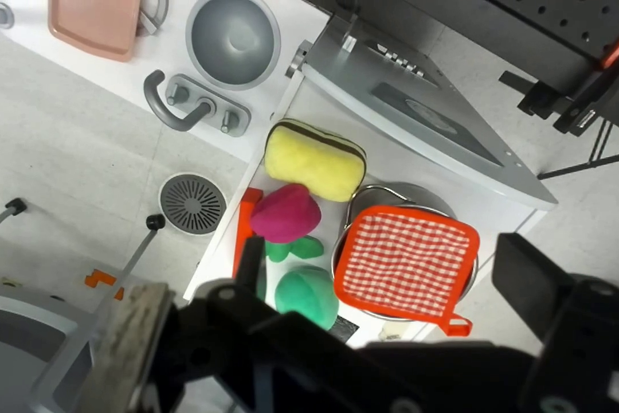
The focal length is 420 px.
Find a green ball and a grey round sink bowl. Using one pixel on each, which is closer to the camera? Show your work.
Green ball: at (305, 290), depth ≈ 40.1 cm
Grey round sink bowl: at (234, 36), depth ≈ 74.1 cm
Depths: 40.1 < 74.1
Answer: green ball
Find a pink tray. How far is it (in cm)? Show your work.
Pixel: (91, 23)
Opposite edges: (50, 30), (136, 30)
Size in the image = 136 - 50 = 86 px
Real size ≈ 14.8 cm
Distance from the camera = focal length · real size / size in the image = 420 · 14.8 / 86 = 72.3 cm
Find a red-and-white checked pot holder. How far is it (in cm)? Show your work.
Pixel: (410, 250)
Opposite edges: (344, 245), (465, 281)
Size in the image = √((465 - 344)² + (281 - 245)²) = 126 px
Real size ≈ 10.8 cm
Distance from the camera = focal length · real size / size in the image = 420 · 10.8 / 126 = 36.0 cm
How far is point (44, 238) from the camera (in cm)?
156.4
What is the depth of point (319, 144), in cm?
34.2
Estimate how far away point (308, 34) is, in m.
0.703
